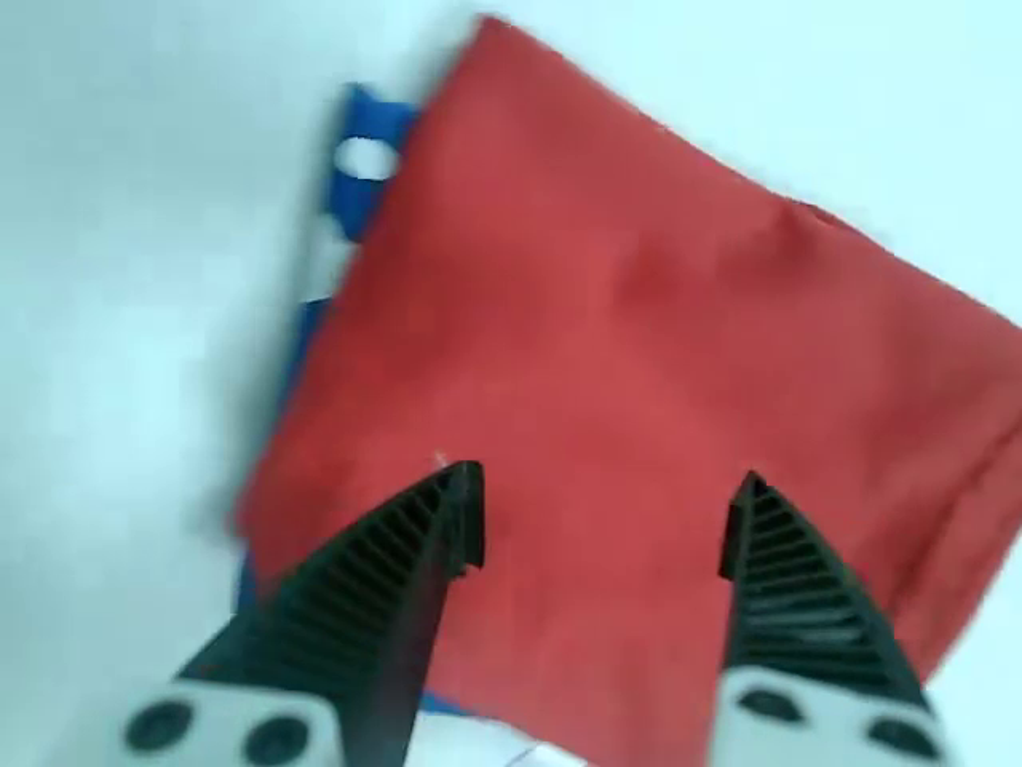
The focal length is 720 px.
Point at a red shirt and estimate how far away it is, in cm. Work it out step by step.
Location: (639, 336)
Opposite edges: (489, 714), (793, 202)
Apparent size = sqrt((793 - 489)^2 + (714 - 202)^2) = 595 px
Real size: about 16.4 cm
Distance from the camera = focal length * real size / apparent size = 720 * 16.4 / 595 = 19.8 cm
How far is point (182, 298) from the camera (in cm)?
18.6
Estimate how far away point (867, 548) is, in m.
0.22
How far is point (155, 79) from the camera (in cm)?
17.6
